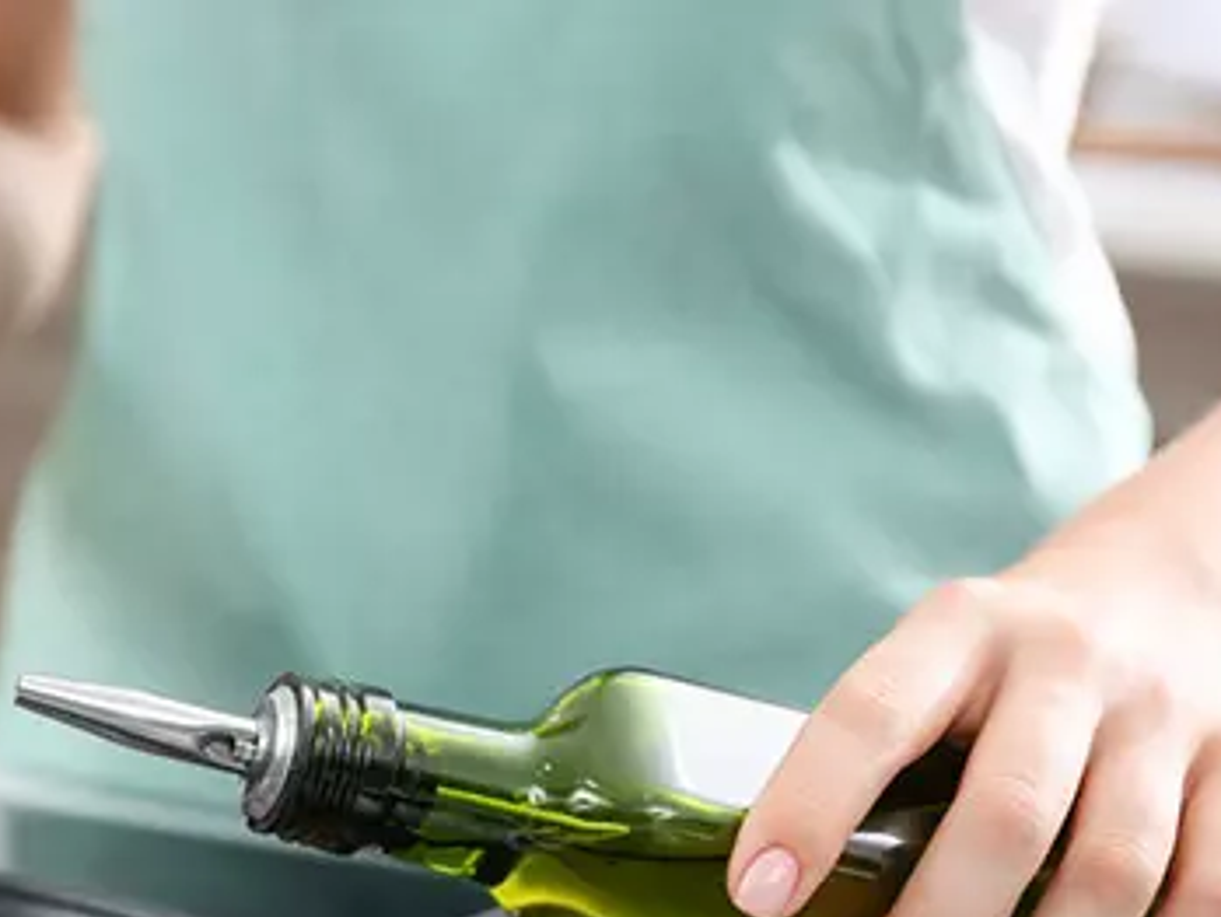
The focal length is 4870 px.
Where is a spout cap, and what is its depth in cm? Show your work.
Pixel: (148, 722)
Opposite edges: (19, 691), (264, 754)
Size in the image = sqrt((264 - 19)**2 + (754 - 691)**2) = 253 px
Physical size ~ 4.9 cm
Depth = focal length * physical size / size in the image = 4870 * 4.9 / 253 = 94.3 cm
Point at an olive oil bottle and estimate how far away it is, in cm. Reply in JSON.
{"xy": [669, 911], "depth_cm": 98.2}
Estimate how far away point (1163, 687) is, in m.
0.933
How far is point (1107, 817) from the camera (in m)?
0.916
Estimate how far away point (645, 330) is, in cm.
133.8
